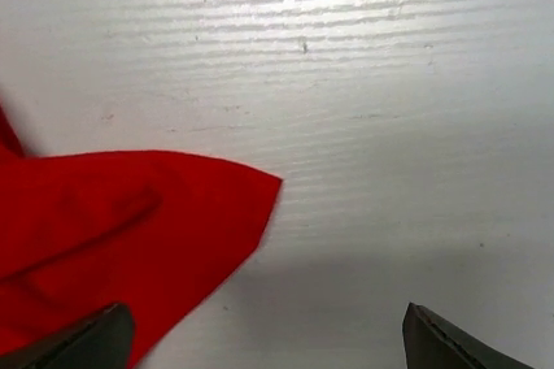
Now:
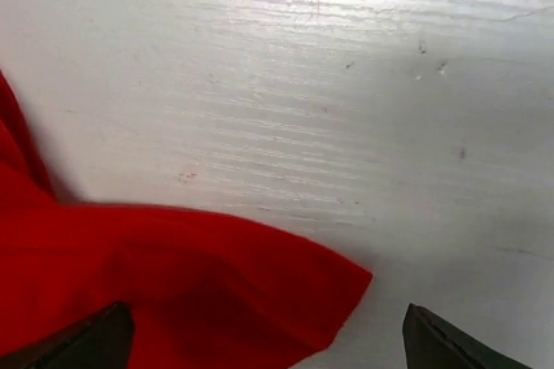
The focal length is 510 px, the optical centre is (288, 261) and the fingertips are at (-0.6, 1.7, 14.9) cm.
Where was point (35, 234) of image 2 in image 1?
[7, 183]
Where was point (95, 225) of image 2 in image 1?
[62, 172]
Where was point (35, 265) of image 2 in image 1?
[8, 210]
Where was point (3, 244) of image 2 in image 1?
out of view
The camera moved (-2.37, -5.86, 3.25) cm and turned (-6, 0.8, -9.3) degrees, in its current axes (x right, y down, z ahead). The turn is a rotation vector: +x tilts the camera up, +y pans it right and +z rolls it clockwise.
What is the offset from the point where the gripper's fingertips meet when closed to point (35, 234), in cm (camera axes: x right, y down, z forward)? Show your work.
Match in image 1: (7, 183)
Lens distortion: small
Without the rotation = (7, 183) rotated by (6, -0.8, 9.3) degrees = (11, 80)
Disparity in y = 80 − 234 = -154 px
Pixels from centre = 80 − 261 = -181 px
Depth = (focal length × move down − pixels from centre × move ahead) ÷ disparity = (510 × (-5.86) − (-181) × 3.25) ÷ (-154) = (-2988.6 − (-588.25)) ÷ (-154) = -2400.35 ÷ (-154) = 15.6 cm
Right of the camera = (x − centre x) × depth ÷ focal length = (35 − 288) × 15.6 ÷ 510 = -7.7 cm
Down from the camera = (y − centre y) × depth ÷ focal length = (234 − 261) × 15.6 ÷ 510 = -0.8 cm
From the fingertips = (right, down, depth) − fingertips = (-7.7, -0.8, 15.6) − (-0.6, 1.7, 14.9) = (-7.1, -2.5, 0.7) cm
Would the fingertips close on that exact spot? no
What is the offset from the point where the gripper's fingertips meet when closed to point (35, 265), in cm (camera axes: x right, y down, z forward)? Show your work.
Match in image 1: (8, 210)
Lens distortion: small
Without the rotation = (8, 210) rotated by (6, -0.8, 9.3) degrees = (9, 108)
Disparity in y = 108 − 265 = -157 px
Pixels from centre = 108 − 261 = -153 px
Depth = (focal length × move down − pixels from centre × move ahead) ÷ disparity = (510 × (-5.86) − (-153) × 3.25) ÷ (-157) = (-2988.6 − (-497.25)) ÷ (-157) = -2491.35 ÷ (-157) = 15.9 cm
Right of the camera = (x − centre x) × depth ÷ focal length = (35 − 288) × 15.9 ÷ 510 = -7.9 cm
Down from the camera = (y − centre y) × depth ÷ focal length = (265 − 261) × 15.9 ÷ 510 = 0.1 cm
From the fingertips = (right, down, depth) − fingertips = (-7.9, 0.1, 15.9) − (-0.6, 1.7, 14.9) = (-7.3, -1.6, 1.0) cm
Would the fingertips close on that exact spot? no
